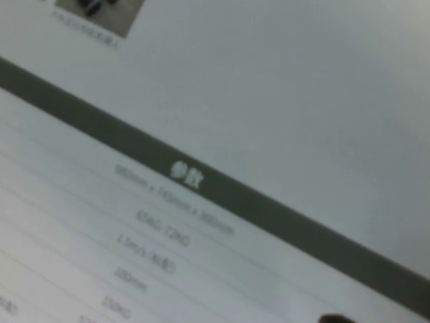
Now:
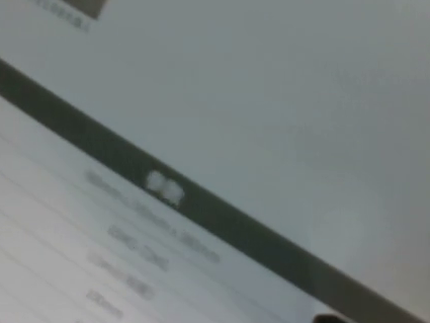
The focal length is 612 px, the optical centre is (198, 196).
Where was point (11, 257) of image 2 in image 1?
[47, 245]
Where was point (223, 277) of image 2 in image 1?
[238, 249]
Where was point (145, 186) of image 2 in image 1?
[169, 175]
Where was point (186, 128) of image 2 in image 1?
[203, 121]
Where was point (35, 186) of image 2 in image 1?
[69, 180]
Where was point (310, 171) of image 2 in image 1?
[312, 151]
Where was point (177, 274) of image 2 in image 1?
[197, 249]
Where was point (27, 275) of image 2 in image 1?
[61, 260]
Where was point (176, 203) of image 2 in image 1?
[196, 186]
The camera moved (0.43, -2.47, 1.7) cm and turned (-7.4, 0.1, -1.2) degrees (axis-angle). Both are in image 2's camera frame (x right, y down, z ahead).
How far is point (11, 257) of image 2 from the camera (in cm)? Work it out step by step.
Match in image 1: (47, 245)
Lens distortion: small
Corrected for the turn = (47, 245) rotated by (7.4, -0.1, 1.2) degrees = (46, 163)
Disparity in y = 163 - 257 = -94 px
Pixels from centre = 163 - 196 = -33 px
Depth = (focal length · move down - pixels from centre · move ahead) / disparity = (612 · (-2.47) - (-33) · 1.7) / (-94) = (-1511.64 - (-56.1)) / (-94) = -1455.54 / (-94) = 15.5 cm
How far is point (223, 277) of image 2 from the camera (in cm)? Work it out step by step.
Match in image 1: (238, 249)
Lens distortion: small
Corrected for the turn = (238, 249) rotated by (7.4, -0.1, 1.2) degrees = (237, 171)
Disparity in y = 171 - 277 = -106 px
Pixels from centre = 171 - 196 = -25 px
Depth = (focal length · move down - pixels from centre · move ahead) / disparity = (612 · (-2.47) - (-25) · 1.7) / (-106) = (-1511.64 - (-42.5)) / (-106) = -1469.14 / (-106) = 13.9 cm
